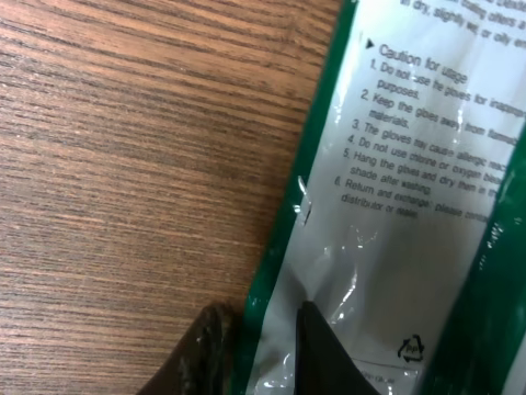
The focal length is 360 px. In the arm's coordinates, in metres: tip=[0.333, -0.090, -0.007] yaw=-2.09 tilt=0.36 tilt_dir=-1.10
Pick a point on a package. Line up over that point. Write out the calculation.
Package: at (404, 175)
Spot straight below the gripper: (255, 319)
Offset right in the image ≈ 0.040 m
Offset up in the image ≈ 0.040 m
Image right, in the arm's axes = (cos(yaw), sin(yaw)) = (cos(-2.09), sin(-2.09)) = (-0.496, -0.868)
Image up, in the arm's axes = (-sin(yaw), cos(yaw)) = (0.868, -0.496)
Move = offset right × image right + offset up × image up = 0.040 × (-0.496, -0.868) + 0.040 × (0.868, -0.496) = (0.015, -0.055) m
New position = tip + move = (0.333, -0.090) + (0.015, -0.055) = (0.348, -0.145) m
Distance to move = √(0.015² + (-0.055)²) = 0.057 m
Already lined up (within 0.02 m)? 0.057 ≥ 0.02, so no
